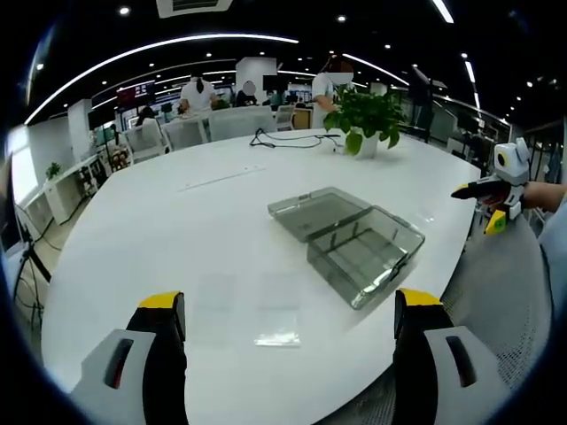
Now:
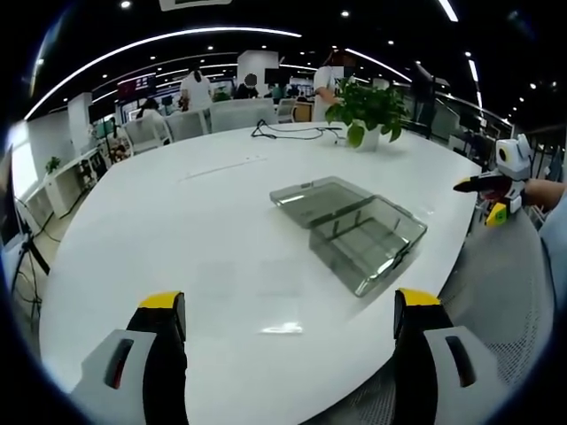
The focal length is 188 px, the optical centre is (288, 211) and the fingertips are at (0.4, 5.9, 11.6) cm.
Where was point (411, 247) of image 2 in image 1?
[409, 258]
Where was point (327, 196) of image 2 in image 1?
[325, 208]
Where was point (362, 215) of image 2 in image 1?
[360, 226]
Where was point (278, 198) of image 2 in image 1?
[276, 211]
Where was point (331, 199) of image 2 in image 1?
[329, 211]
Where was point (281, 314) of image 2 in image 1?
[279, 327]
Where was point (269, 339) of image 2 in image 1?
[268, 351]
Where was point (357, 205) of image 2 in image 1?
[355, 217]
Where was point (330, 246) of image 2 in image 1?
[327, 260]
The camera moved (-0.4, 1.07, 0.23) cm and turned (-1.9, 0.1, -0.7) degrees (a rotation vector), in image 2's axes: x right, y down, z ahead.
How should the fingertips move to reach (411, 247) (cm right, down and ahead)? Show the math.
Match in image 1: (409, 258)
Lens distortion: too large to triangulate
Estimated depth ≈ 21.0 cm
Right of the camera ≈ 16.7 cm
Down from the camera ≈ 4.9 cm
Offset = (right, down, depth) - fingertips = (16.7, 4.9, 21.0) - (0.4, 5.9, 11.6) = (16.3, -1.0, 9.4) cm
Between the fingers? no
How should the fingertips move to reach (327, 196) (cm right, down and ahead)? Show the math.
Match in image 1: (325, 208)
Lens distortion: small
Without the rotation = (325, 208) rotated by (1.9, -0.1, 0.7) degrees = (325, 202)
Parallax in y = 202 - 196 = 6 px, too small to triangulate
Estimated depth ≈ 33.9 cm
Right of the camera ≈ 7.2 cm
Down from the camera ≈ -2.9 cm
Offset = (right, down, depth) - fingertips = (7.2, -2.9, 33.9) - (0.4, 5.9, 11.6) = (6.8, -8.8, 22.3) cm
Between the fingers? no
